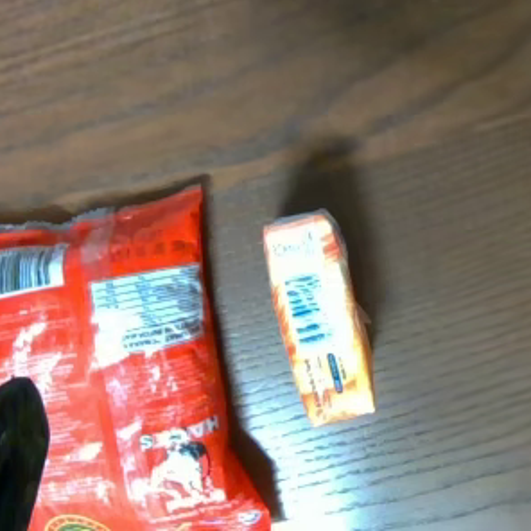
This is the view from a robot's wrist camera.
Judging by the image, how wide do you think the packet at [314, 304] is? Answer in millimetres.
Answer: 29 mm
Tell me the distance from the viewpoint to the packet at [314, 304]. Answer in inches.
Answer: 8 in
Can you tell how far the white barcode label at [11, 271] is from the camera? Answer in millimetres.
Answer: 235 mm
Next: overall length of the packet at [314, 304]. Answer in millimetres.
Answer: 76 mm
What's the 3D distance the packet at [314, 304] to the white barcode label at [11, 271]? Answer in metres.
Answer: 0.13 m
